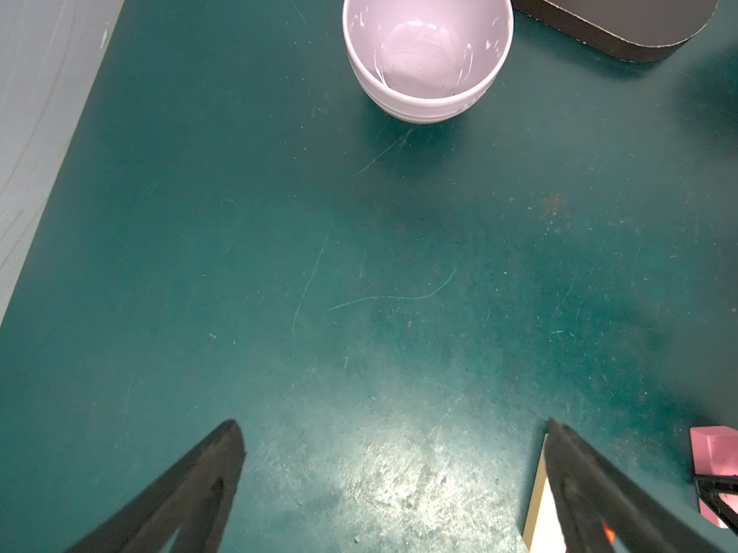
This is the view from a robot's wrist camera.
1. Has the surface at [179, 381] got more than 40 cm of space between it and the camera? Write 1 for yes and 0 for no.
0
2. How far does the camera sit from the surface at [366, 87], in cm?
Around 21 cm
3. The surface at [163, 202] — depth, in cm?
Around 27 cm
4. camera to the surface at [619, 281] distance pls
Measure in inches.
Around 9 in
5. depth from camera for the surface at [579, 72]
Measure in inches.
Around 10 in
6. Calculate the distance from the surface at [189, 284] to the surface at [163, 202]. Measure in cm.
Around 7 cm
